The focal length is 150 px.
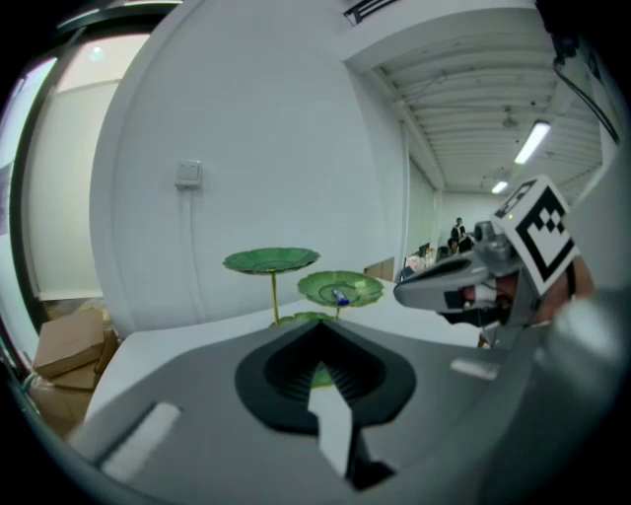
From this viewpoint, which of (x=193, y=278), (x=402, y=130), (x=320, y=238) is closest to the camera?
(x=193, y=278)

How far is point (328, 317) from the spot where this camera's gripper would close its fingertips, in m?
0.353

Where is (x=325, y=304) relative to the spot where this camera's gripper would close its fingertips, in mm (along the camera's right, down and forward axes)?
(9, 51, 149)

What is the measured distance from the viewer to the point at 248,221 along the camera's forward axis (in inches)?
21.44

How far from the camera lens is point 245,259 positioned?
0.891 feet

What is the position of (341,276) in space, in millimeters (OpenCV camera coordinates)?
(73, 85, 419)

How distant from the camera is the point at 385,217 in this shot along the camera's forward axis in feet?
4.231

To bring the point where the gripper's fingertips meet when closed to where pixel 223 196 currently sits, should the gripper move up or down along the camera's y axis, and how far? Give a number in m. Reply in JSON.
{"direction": "up", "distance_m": 0.234}

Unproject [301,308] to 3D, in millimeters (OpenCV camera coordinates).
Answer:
(-58, 236, 546)

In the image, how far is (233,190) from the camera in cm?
48.7

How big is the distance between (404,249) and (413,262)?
138.4cm

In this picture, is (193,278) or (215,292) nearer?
(193,278)

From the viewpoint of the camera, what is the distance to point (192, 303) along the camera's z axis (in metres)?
0.436

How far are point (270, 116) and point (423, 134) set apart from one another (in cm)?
270.0

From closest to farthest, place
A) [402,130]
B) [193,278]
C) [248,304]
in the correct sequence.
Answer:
[193,278] → [248,304] → [402,130]

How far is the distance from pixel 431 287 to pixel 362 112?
1374mm

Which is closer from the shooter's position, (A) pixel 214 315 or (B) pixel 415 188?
(A) pixel 214 315

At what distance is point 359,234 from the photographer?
1.033 meters

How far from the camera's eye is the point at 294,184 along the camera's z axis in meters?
0.646

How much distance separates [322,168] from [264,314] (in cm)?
74.1

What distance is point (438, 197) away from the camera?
4.142m

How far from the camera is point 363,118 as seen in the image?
3.018 feet

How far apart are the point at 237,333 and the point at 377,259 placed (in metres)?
1.202

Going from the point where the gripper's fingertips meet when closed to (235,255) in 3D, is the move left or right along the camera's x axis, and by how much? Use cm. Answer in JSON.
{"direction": "left", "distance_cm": 16.1}

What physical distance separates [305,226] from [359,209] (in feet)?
1.566

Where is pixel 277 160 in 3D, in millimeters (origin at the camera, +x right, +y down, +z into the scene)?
(-166, -371, 573)
